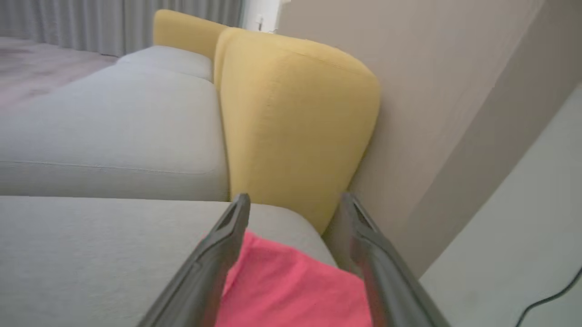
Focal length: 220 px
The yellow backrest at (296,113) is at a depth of 459 millimeters.
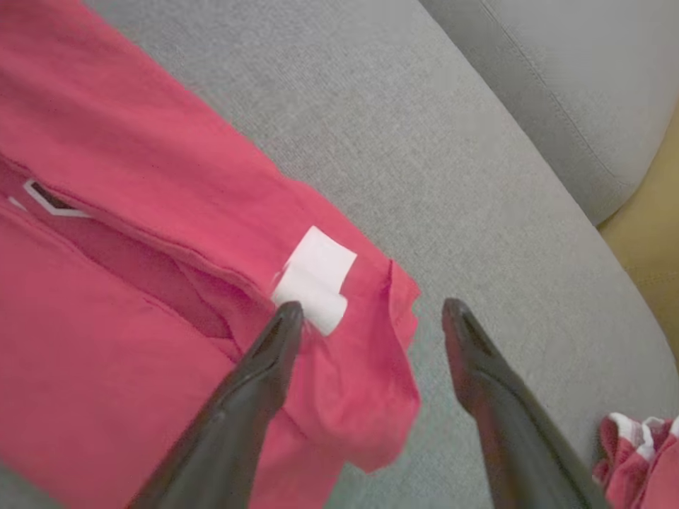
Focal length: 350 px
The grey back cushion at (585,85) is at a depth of 429 millimeters.
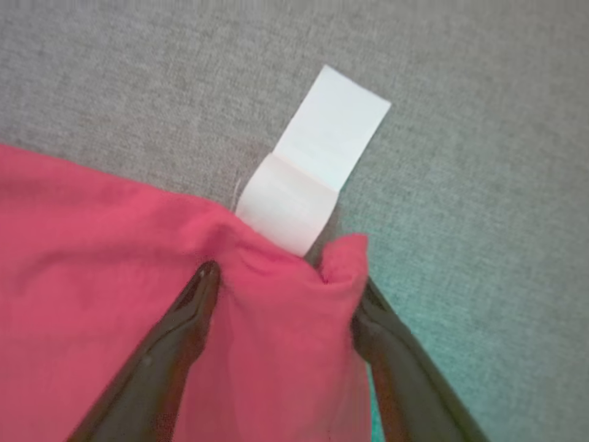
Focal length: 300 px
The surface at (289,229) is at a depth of 101 millimeters.
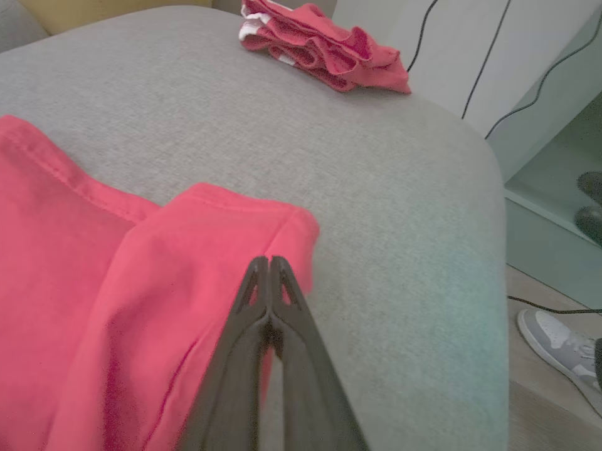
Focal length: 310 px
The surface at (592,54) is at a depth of 544 millimeters.
